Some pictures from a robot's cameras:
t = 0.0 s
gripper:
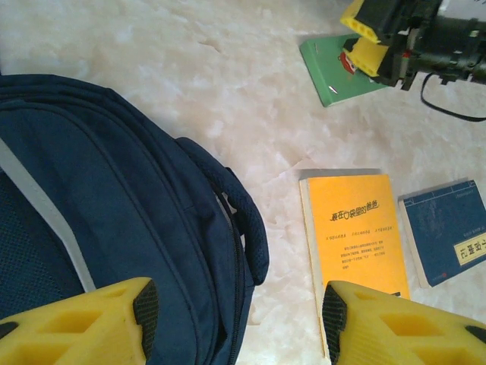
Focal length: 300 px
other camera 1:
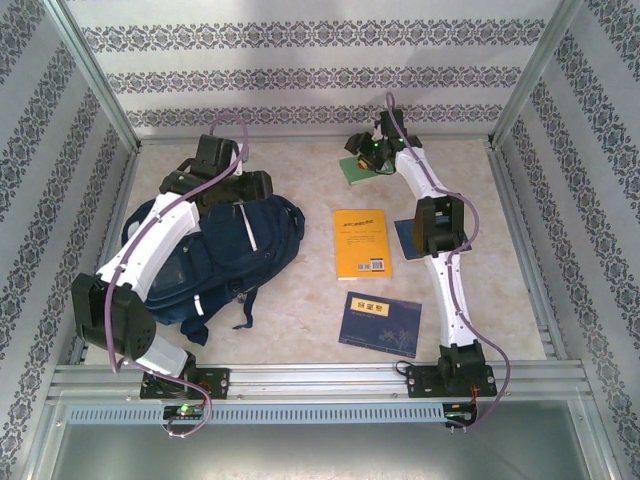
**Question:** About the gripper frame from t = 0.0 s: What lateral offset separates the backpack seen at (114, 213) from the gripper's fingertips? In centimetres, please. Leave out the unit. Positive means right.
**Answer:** -9.2

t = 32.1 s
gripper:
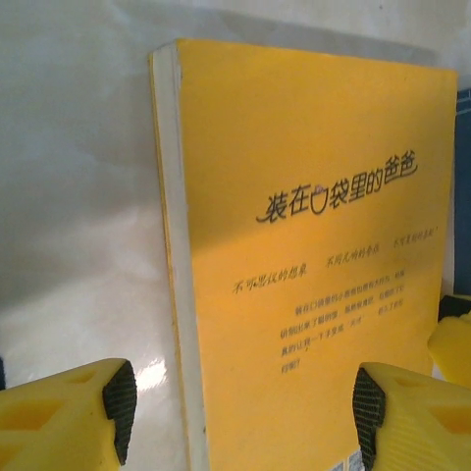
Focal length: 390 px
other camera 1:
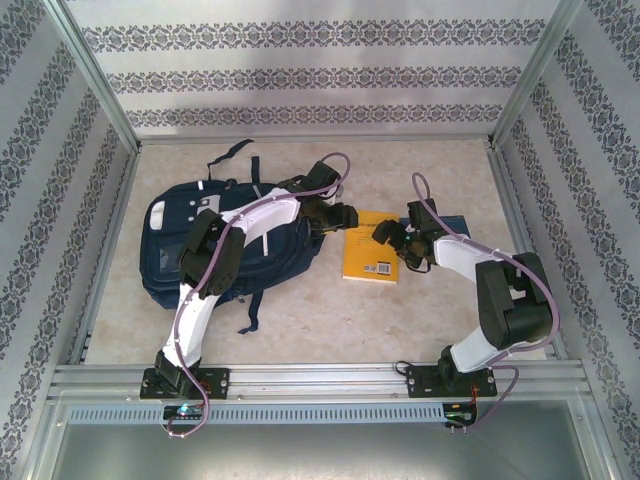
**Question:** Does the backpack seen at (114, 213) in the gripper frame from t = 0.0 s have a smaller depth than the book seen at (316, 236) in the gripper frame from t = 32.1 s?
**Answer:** No

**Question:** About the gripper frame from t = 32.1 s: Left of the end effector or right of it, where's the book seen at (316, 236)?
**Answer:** right

